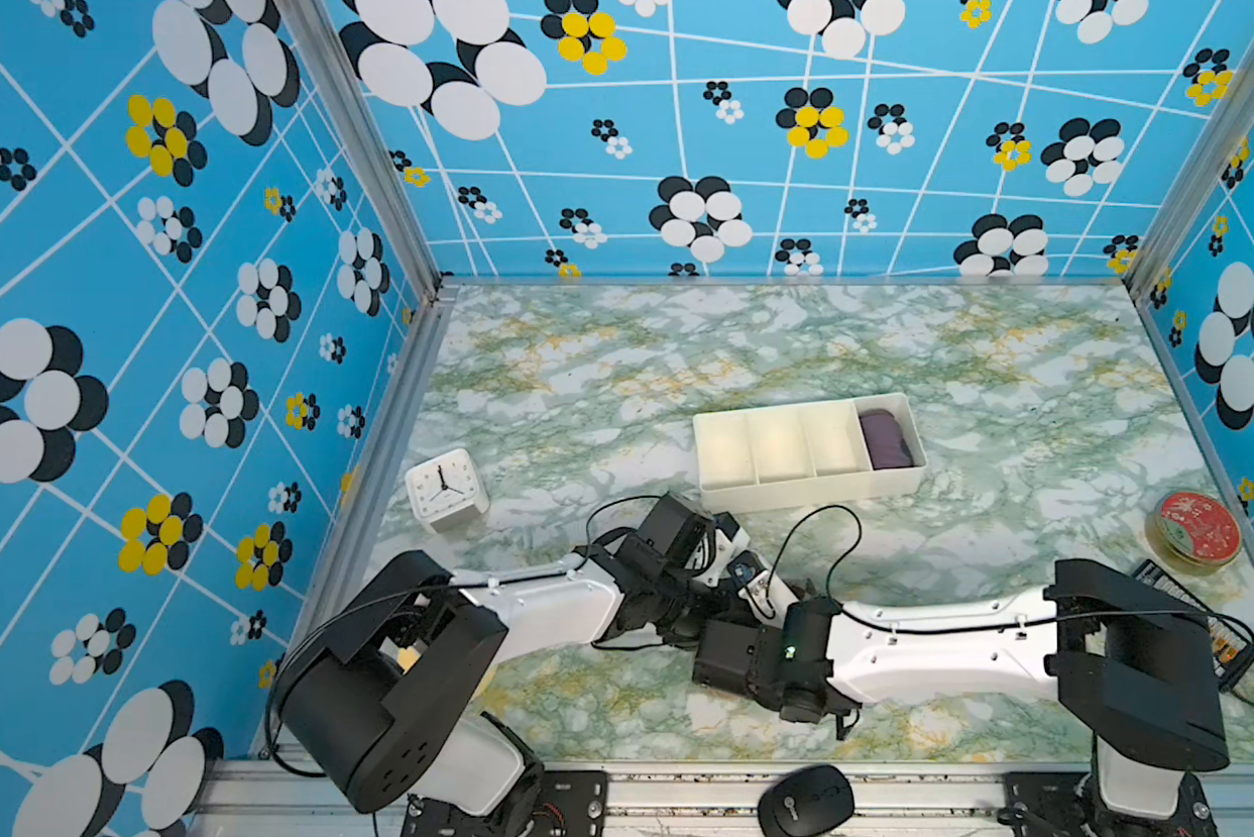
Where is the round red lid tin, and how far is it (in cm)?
(1189, 532), 90.3 cm
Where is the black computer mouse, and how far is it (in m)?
(796, 807), 0.732 m
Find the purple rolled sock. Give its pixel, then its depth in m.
(885, 439), 0.970 m
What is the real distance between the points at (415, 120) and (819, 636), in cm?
87.3
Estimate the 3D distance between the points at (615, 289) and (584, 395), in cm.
21.6
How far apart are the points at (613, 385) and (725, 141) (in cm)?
39.0
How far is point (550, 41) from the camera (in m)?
0.955
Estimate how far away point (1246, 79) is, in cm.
96.0
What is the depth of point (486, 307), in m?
1.195
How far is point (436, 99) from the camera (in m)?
1.010
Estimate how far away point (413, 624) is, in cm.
50.2
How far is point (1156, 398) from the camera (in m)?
1.080
